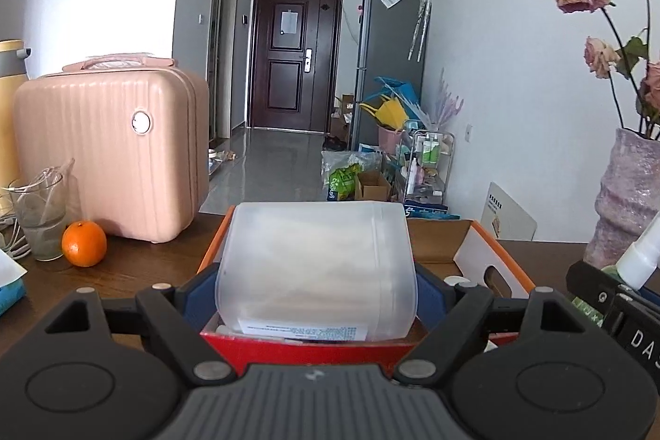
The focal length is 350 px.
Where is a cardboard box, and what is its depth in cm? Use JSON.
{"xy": [478, 249], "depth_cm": 41.5}
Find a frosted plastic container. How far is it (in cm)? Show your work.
Position in the image: (318, 268)
Endpoints: (218, 271), (414, 271)
Span in pixels = 414 - 218 = 196 px
Physical span: about 7.7 cm
Distance from the camera = focal length * physical span / span in pixels = 350 * 7.7 / 196 = 13.8 cm
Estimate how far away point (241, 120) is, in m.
4.646
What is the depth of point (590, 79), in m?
0.736
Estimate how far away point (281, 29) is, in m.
4.282
